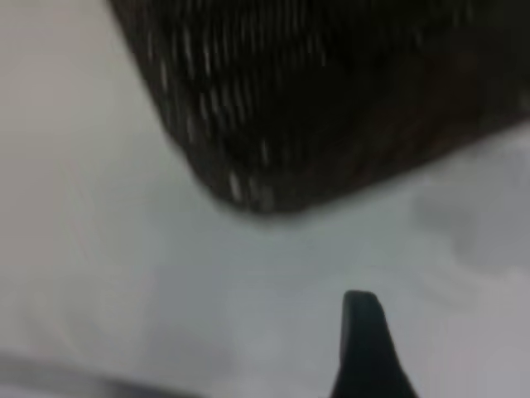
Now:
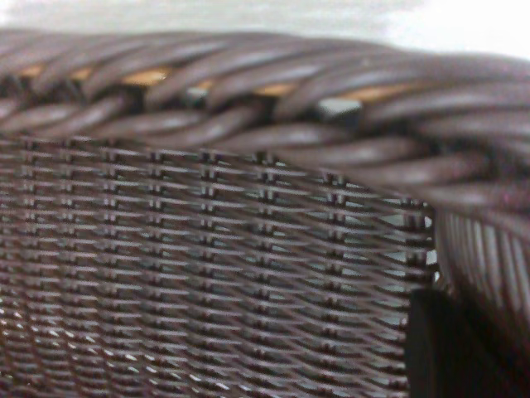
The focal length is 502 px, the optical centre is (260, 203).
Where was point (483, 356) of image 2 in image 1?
on the gripper
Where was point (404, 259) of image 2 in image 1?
out of view
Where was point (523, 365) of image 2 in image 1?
on the gripper
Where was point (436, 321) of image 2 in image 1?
on the gripper
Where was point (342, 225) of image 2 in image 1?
out of view
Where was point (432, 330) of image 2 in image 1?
on the gripper
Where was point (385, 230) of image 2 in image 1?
out of view
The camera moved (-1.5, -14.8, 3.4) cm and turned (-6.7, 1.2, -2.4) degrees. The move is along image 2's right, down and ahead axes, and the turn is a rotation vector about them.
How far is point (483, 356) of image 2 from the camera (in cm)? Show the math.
Same point in image 1: it moves with the camera, so can't triangulate
Depth ≈ 9.5 cm
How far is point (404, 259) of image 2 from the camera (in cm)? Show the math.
Same point in image 1: out of view, so can't triangulate
Depth ≈ 17.2 cm
